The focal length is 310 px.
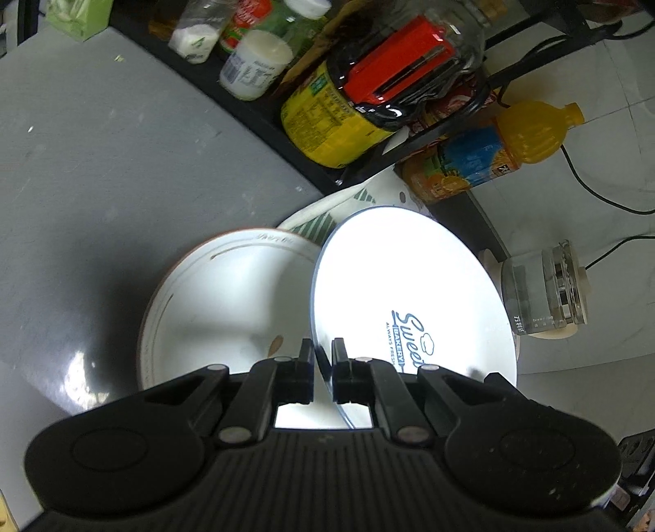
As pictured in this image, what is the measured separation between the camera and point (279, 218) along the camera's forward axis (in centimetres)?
27.8

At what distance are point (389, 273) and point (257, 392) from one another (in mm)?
156

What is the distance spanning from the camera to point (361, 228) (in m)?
0.20

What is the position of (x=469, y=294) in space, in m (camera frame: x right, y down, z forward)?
(0.123, 0.019, 0.239)

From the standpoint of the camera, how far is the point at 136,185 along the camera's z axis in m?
0.20

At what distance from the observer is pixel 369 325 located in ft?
0.64

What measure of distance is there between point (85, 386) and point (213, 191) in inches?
7.32

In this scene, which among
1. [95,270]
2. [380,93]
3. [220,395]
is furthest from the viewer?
[380,93]

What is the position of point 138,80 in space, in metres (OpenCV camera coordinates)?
(-0.178, -0.183, 0.207)

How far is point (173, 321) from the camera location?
18.0 cm

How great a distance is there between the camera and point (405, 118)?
0.784 feet

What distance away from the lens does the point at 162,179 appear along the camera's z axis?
21.4 cm

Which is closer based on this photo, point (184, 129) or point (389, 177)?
point (184, 129)

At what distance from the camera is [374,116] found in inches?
9.14

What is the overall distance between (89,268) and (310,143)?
0.22 m

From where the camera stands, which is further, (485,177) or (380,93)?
(485,177)

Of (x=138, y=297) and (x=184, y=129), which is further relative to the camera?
(x=184, y=129)

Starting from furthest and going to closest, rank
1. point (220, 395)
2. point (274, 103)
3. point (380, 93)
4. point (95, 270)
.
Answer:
1. point (274, 103)
2. point (380, 93)
3. point (95, 270)
4. point (220, 395)

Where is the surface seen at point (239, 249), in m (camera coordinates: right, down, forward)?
(-0.062, -0.016, 0.216)

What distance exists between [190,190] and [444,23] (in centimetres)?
23.8

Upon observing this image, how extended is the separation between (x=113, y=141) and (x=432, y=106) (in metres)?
0.35

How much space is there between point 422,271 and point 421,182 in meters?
0.22

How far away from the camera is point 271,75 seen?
0.24 metres
